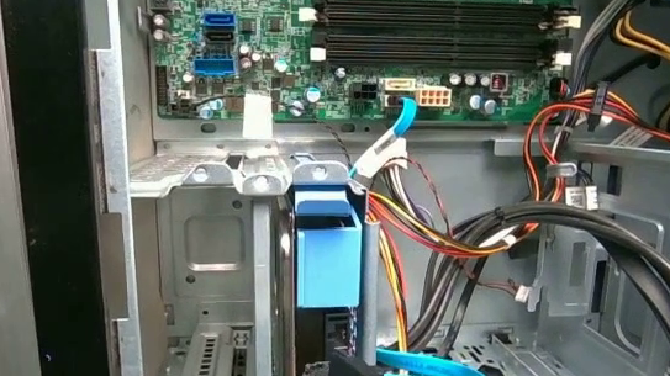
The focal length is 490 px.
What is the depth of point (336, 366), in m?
0.147
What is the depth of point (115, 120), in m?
0.133
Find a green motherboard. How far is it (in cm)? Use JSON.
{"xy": [333, 11], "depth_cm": 27.0}
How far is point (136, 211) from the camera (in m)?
0.252
